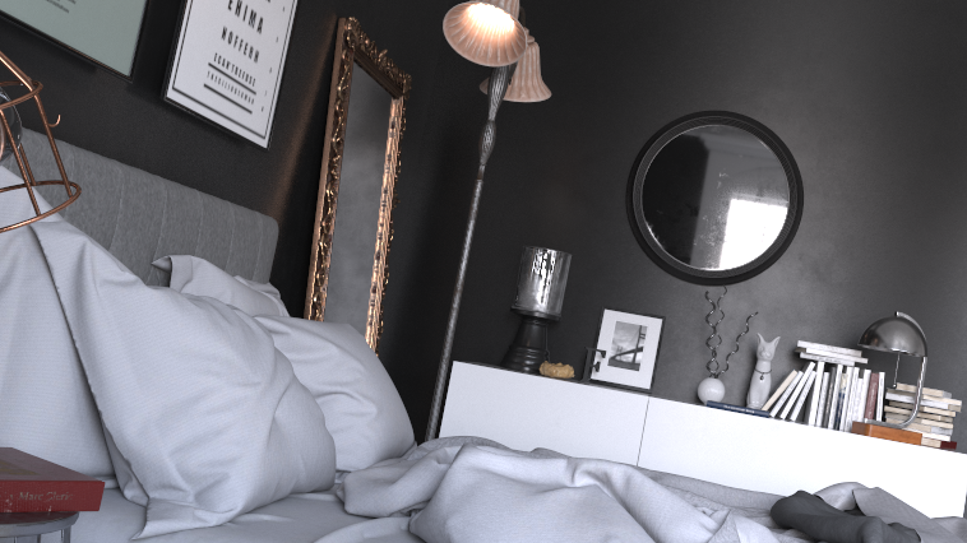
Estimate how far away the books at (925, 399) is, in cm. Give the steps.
Endpoints: (884, 394), (961, 401)
Physical size ~ 37.9 cm
Apparent size = sqrt((961 - 884)**2 + (401 - 394)**2) = 77 px
Focal length ~ 1130 px
Depth = focal length * physical size / apparent size = 1130 * 37.9 / 77 = 556.2 cm
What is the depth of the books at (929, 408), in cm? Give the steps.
Endpoints: (889, 404), (960, 409)
Physical size ~ 34.9 cm
Apparent size = sqrt((960 - 889)**2 + (409 - 404)**2) = 71 px
Depth = focal length * physical size / apparent size = 1130 * 34.9 / 71 = 555.5 cm
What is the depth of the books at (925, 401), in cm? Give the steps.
Endpoints: (885, 396), (961, 407)
Physical size ~ 37.5 cm
Apparent size = sqrt((961 - 885)**2 + (407 - 396)**2) = 77 px
Depth = focal length * physical size / apparent size = 1130 * 37.5 / 77 = 550.3 cm
